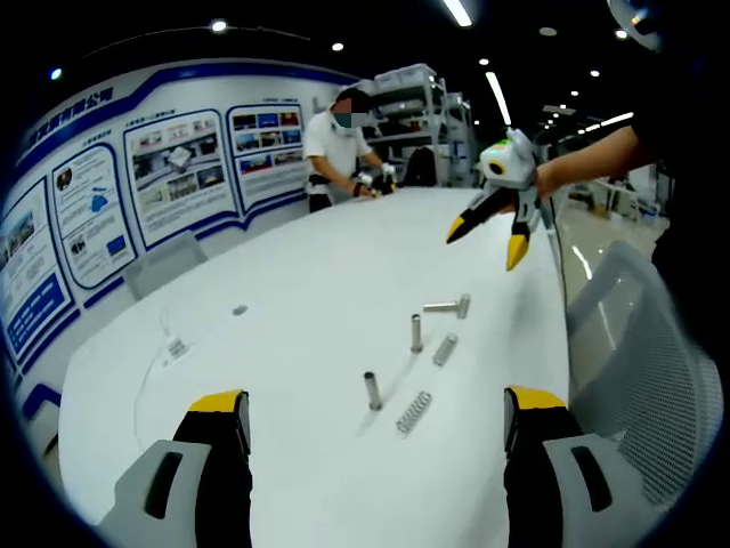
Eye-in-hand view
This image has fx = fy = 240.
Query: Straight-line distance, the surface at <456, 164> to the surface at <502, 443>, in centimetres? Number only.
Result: 341.1
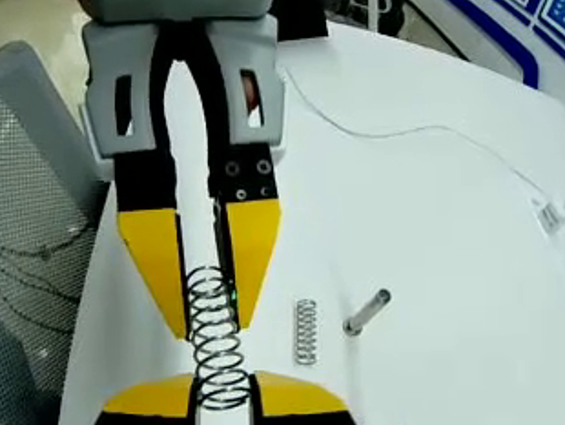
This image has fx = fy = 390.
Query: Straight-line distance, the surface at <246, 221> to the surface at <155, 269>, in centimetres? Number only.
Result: 3.7
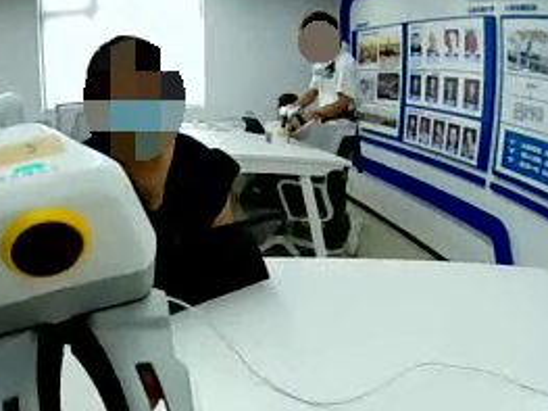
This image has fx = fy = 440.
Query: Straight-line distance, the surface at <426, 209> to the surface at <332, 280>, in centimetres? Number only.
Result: 298.7
